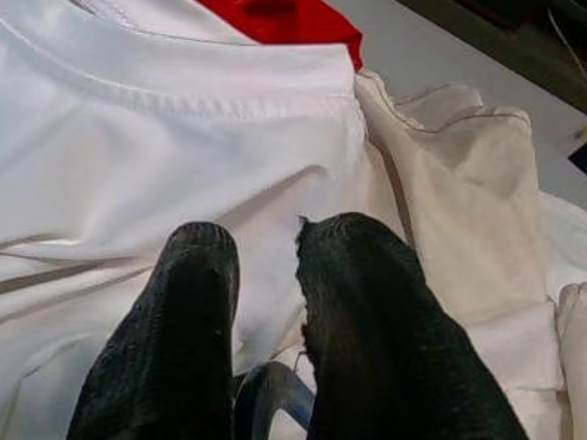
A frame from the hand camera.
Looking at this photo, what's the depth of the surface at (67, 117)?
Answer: 0.170 metres
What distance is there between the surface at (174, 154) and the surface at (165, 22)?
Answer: 0.057 metres
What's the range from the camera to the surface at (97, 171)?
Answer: 0.166 metres
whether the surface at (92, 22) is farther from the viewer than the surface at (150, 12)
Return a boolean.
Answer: false
